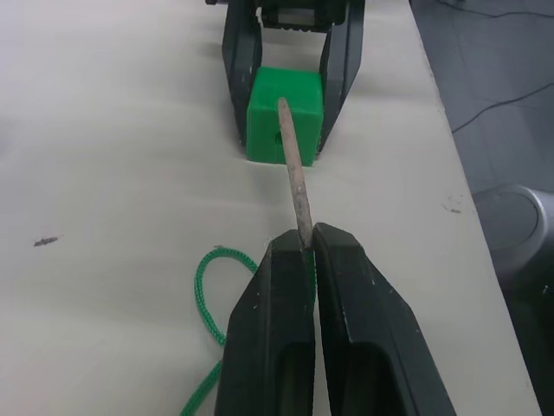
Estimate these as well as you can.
z offset the spot at pixel (401,32) from the spot at pixel (318,94) ... 8.3 centimeters.
viewer distance to the spot at pixel (433,161) ... 16.0 centimeters.
camera-to-spot at pixel (470,261) distance ... 13.1 centimeters.
camera range to the spot at pixel (241,310) ... 6.7 centimeters.
camera range to the spot at pixel (266,185) ... 14.6 centimeters.
lens-to-spot at pixel (225,131) distance ... 16.3 centimeters.
true distance the spot at pixel (241,310) to the spot at pixel (266,185) ... 8.5 centimeters.
